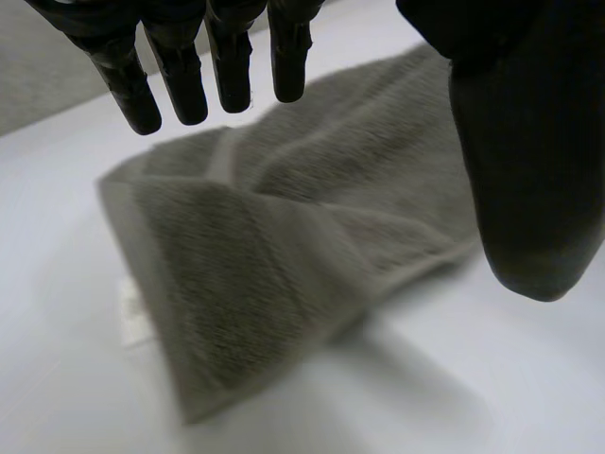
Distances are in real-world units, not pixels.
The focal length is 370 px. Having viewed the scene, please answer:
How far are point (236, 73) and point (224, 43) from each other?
0.52 inches

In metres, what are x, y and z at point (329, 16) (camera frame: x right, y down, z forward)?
(0.052, -0.424, 0.732)

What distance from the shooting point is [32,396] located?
190mm

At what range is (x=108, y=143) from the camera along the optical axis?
17.62 inches

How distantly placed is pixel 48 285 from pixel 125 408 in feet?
0.429

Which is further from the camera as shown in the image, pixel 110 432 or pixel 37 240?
pixel 37 240

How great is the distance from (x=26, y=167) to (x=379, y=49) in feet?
1.638

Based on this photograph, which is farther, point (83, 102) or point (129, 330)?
point (83, 102)

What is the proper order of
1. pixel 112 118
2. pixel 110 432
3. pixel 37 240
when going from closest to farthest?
1. pixel 110 432
2. pixel 37 240
3. pixel 112 118

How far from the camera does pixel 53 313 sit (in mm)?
232

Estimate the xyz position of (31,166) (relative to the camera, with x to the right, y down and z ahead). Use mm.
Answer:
(-329, -77, 445)

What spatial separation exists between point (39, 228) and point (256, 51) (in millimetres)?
474

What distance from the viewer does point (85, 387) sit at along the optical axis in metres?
0.187

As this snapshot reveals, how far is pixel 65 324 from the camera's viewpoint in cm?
22.2

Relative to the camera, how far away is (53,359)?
20.5cm

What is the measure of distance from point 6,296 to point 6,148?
0.389 meters

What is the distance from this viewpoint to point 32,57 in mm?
569

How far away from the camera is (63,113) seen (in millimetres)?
605

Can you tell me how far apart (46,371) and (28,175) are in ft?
1.044

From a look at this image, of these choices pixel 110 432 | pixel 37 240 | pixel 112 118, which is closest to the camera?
pixel 110 432

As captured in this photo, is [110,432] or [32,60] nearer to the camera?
[110,432]

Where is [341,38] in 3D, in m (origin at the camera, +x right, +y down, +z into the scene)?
(0.063, -0.318, 0.611)

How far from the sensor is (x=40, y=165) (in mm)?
441
